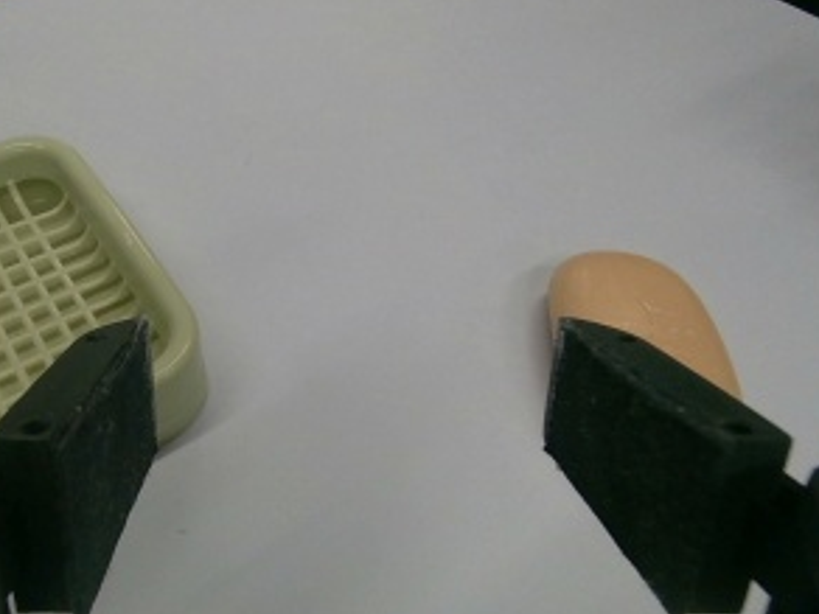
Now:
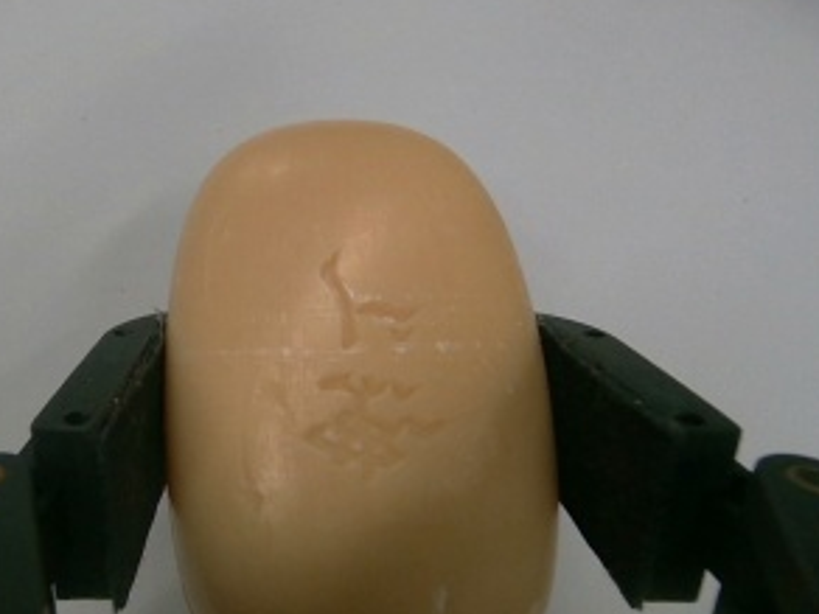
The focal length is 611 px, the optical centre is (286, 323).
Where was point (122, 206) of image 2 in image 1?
[447, 268]
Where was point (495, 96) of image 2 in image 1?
[678, 259]
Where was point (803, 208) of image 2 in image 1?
out of view
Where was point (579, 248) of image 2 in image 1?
[737, 353]
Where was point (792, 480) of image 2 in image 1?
on the gripper
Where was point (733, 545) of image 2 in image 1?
on the gripper
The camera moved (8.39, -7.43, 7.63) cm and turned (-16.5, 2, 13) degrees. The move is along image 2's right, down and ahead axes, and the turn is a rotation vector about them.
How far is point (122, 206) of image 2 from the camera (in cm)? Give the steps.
Same point in image 1: (447, 268)
Lens distortion: small
Corrected for the turn = (447, 268) rotated by (16.5, -2, -13) degrees = (398, 47)
Disparity in x = 398 - 122 = 276 px
Pixels from centre = 398 - 286 = 112 px
Depth = (focal length * move right - pixels from centre * move ahead) / disparity = (611 * 8.39 - 112 * 7.63) / 276 = (5126.29 - 854.56) / 276 = 4271.73 / 276 = 15.5 cm
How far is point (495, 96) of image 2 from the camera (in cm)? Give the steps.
Same point in image 1: (678, 259)
Lens distortion: small
Corrected for the turn = (678, 259) rotated by (16.5, -2, -13) degrees = (638, -19)
Disparity in x = 638 - 495 = 143 px
Pixels from centre = 638 - 286 = 352 px
Depth = (focal length * move right - pixels from centre * move ahead) / disparity = (611 * 8.39 - 352 * 7.63) / 143 = (5126.29 - 2685.76) / 143 = 2440.53 / 143 = 17.1 cm
